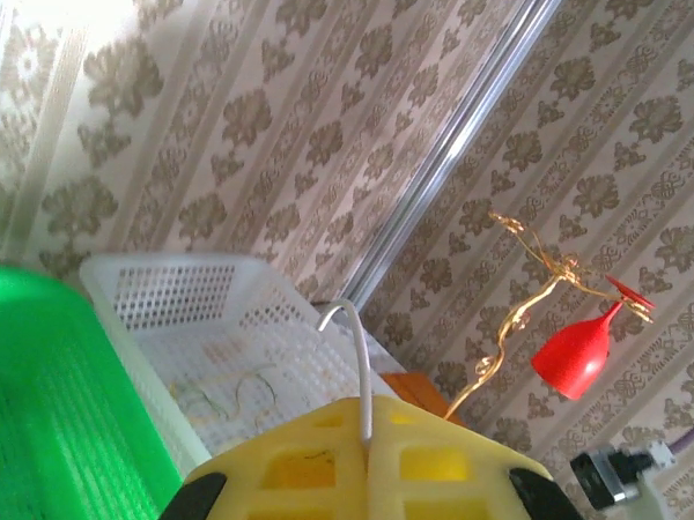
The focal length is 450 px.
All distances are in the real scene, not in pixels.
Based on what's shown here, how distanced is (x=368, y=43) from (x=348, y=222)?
0.313 meters

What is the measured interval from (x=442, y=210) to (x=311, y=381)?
1.352 feet

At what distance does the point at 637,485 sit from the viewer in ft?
1.059

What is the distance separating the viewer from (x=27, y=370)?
0.420 m

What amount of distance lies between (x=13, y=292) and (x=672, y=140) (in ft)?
2.736

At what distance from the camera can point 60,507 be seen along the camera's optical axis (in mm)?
357

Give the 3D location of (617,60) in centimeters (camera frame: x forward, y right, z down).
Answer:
(67.4, 41.7, -30.8)

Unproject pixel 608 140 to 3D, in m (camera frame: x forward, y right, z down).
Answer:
(0.684, 0.408, -0.187)

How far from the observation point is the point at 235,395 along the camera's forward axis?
549 millimetres

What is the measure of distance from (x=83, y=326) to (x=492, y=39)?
71.7 centimetres

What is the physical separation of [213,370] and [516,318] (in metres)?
0.403

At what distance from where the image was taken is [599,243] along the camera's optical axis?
0.694 m

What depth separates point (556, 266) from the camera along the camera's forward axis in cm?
59.0

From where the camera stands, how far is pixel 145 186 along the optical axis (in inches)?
18.70

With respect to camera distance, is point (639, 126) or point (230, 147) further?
point (639, 126)

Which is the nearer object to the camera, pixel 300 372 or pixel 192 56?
pixel 192 56

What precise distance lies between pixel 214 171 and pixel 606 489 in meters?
0.484

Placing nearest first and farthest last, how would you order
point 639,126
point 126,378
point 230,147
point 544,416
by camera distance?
point 126,378
point 230,147
point 639,126
point 544,416

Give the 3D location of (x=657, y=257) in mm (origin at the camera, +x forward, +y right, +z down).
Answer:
(650, 461, -4)

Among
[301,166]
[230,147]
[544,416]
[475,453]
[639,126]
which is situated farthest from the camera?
[544,416]

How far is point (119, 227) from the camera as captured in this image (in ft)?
1.590

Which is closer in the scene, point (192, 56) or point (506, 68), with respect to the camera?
point (192, 56)

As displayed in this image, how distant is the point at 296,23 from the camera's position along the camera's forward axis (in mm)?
473
